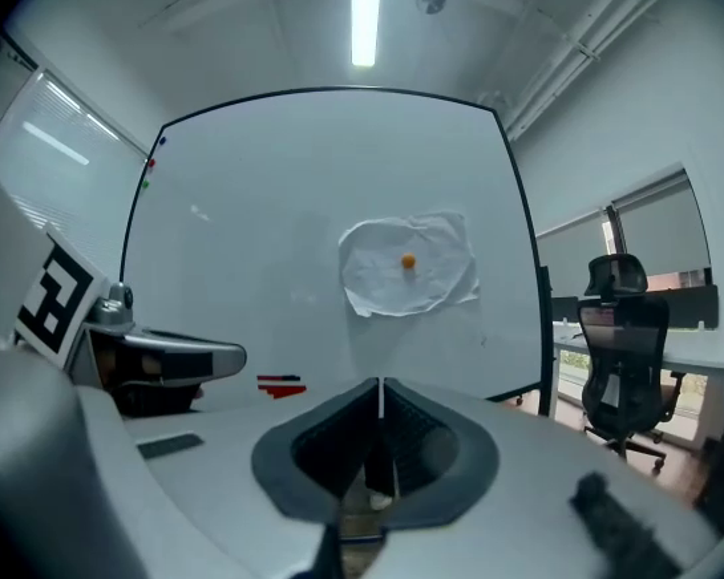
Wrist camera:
For point (424, 100) versus point (280, 391), the deeper object is point (424, 100).
Of the two, point (524, 120) and the sheet located at (384, 279), the one nearest the camera is the sheet located at (384, 279).
In camera coordinates, point (360, 113) has a depth of forty-four centimetres.
The distance of point (280, 391) from point (494, 122) is about ninety-seven centimetres.
Of point (276, 429) and point (494, 122), the more remote from the camera is point (494, 122).
